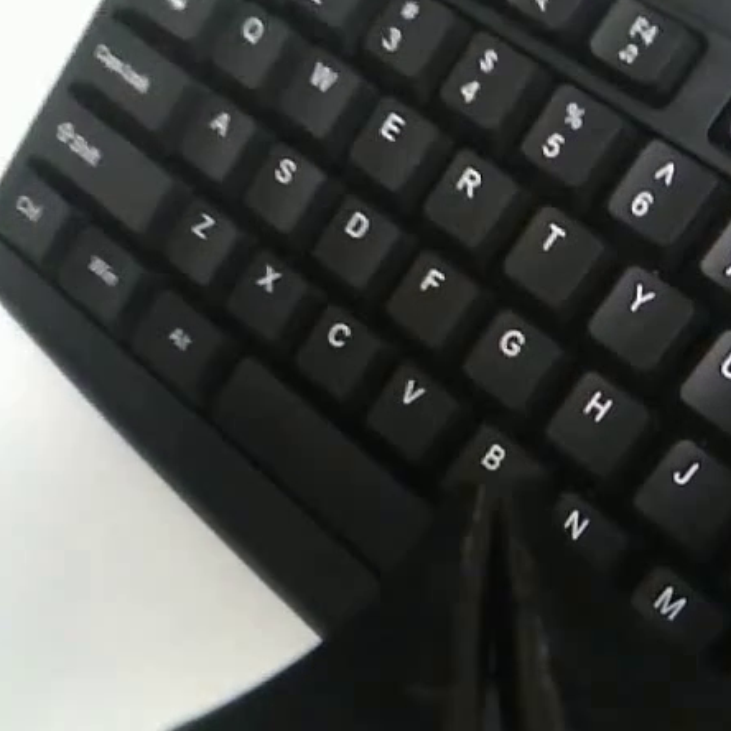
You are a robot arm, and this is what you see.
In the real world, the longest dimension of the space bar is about 4.8 centimeters.
